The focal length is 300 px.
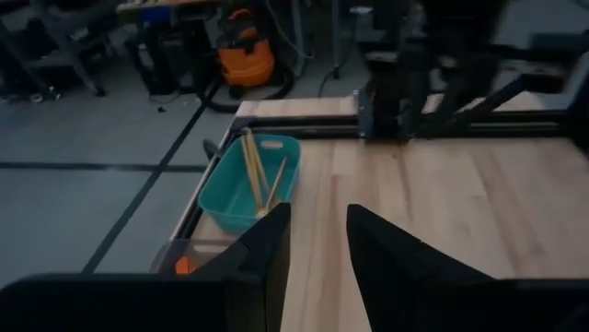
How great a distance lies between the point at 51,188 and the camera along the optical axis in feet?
6.754

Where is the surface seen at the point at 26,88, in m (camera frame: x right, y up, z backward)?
(-2.847, 0.849, -3.107)

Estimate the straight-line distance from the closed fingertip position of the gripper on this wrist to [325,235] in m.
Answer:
0.413

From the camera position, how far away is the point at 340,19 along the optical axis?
241.1 centimetres

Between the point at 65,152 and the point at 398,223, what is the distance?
277.3 centimetres

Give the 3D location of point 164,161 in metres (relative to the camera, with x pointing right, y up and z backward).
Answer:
(-0.943, 0.049, -2.119)

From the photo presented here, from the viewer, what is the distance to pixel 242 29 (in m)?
2.380

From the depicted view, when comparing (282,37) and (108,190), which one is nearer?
(108,190)

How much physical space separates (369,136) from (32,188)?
2.485 m

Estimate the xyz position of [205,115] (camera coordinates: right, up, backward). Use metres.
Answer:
(-0.765, 0.446, -2.510)

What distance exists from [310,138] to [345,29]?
7.121 feet

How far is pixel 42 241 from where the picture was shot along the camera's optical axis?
1708 mm

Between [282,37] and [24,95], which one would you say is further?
[24,95]

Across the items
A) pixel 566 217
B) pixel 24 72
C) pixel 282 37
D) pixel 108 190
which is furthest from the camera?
pixel 24 72

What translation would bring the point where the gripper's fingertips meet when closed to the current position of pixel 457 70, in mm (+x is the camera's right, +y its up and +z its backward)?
(128, 103, -144)

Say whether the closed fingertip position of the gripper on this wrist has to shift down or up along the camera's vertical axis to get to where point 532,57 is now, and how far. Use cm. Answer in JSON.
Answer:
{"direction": "up", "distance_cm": 10.9}

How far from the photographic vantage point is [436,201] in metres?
0.530

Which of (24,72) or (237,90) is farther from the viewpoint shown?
(24,72)

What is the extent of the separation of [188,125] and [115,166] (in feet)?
2.013

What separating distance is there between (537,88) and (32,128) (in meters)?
3.652

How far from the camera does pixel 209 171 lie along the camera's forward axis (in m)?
0.610

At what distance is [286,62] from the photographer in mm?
2848

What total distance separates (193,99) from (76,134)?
1.035m

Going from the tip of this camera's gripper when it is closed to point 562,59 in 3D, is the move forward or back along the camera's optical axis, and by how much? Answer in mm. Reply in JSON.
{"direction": "forward", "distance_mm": 116}

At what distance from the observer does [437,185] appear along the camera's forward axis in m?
0.556

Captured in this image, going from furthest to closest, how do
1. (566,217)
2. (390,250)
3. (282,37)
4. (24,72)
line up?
(24,72)
(282,37)
(566,217)
(390,250)

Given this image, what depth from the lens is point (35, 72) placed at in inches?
118.46
